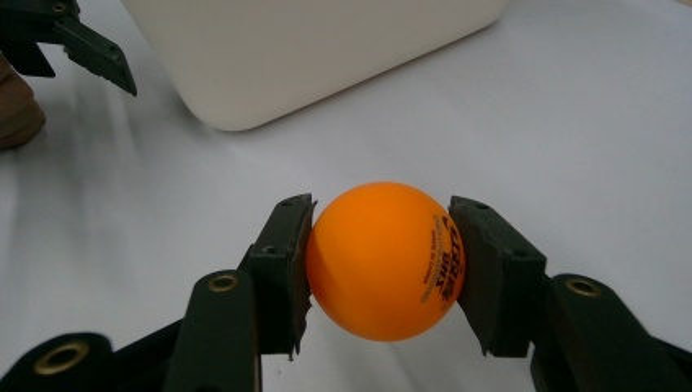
- Where along the depth axis is point column 420, row 263, counting from the camera? Answer in centimetres.
- 7.2 centimetres
- Compared with point column 105, row 30, is the ball at column 384, row 260 farther from the camera?
- No
- Tell me the distance from the viewpoint to the bin at column 310, row 49. Answer in centimetres.
- 19.6 centimetres
- What's the range from the camera to point column 474, row 62? Answer in centimetres.
- 24.9 centimetres
- how far is it point column 102, row 209 to the ball at column 384, row 260
Answer in centimetres.
- 20.1 centimetres
- Which of point column 133, row 270 and point column 374, row 267 is at the greater distance from the camera?
- Point column 133, row 270
- Is point column 514, row 221 more in the foreground than point column 102, row 209?
- Yes
